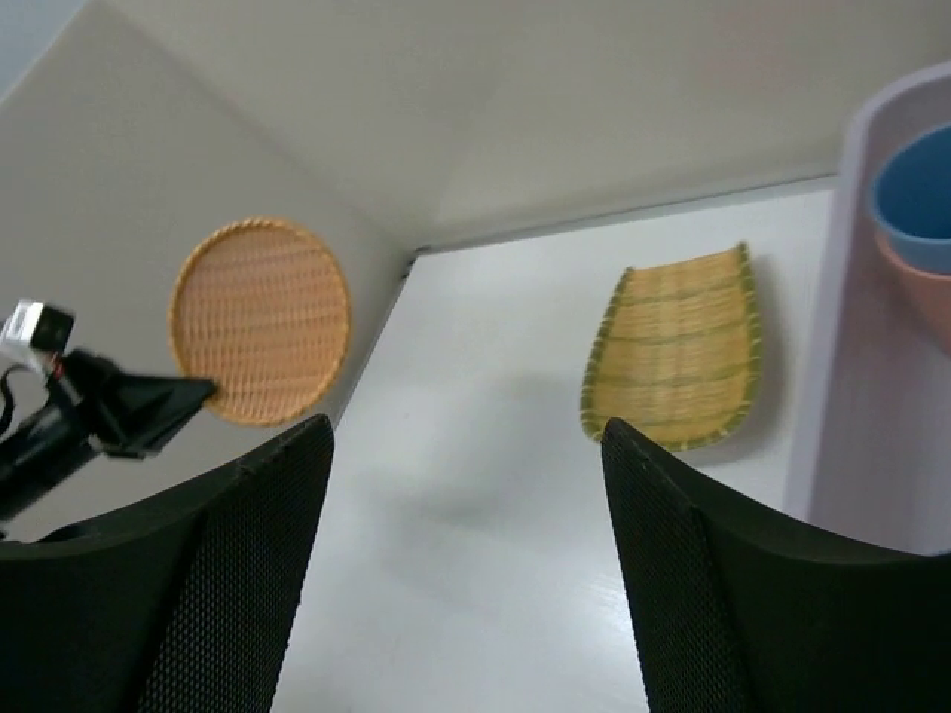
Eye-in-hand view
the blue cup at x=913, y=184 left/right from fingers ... 0.255 m to the right
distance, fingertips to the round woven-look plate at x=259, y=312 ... 0.407 m
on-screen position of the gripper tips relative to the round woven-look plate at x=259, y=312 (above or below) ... below
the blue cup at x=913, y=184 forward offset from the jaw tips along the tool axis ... 0.215 m
